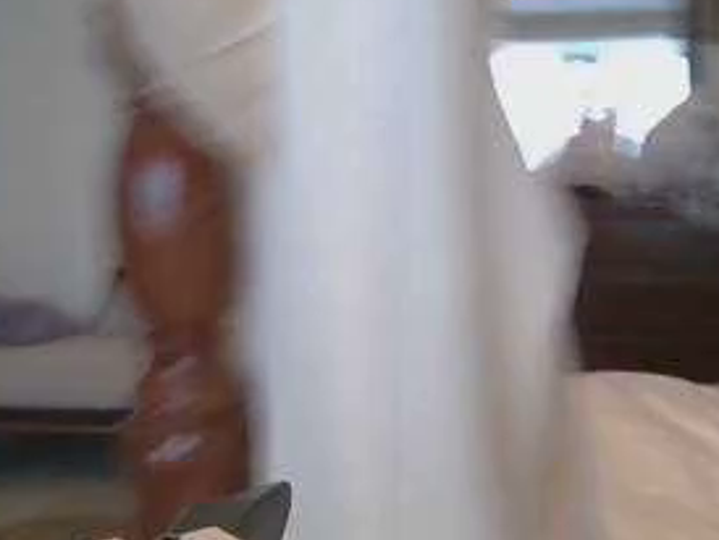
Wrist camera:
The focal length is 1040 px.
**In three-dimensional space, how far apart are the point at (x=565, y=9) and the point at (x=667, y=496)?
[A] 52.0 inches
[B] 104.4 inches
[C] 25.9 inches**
[B] 104.4 inches

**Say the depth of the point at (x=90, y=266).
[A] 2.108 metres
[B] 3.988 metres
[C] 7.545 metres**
[B] 3.988 metres

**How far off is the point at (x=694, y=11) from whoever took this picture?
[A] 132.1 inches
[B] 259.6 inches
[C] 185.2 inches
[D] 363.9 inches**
[A] 132.1 inches

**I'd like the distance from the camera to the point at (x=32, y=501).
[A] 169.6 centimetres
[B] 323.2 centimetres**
[B] 323.2 centimetres

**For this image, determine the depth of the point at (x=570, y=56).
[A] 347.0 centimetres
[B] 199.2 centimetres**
[A] 347.0 centimetres

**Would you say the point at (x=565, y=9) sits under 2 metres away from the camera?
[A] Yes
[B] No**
[B] No

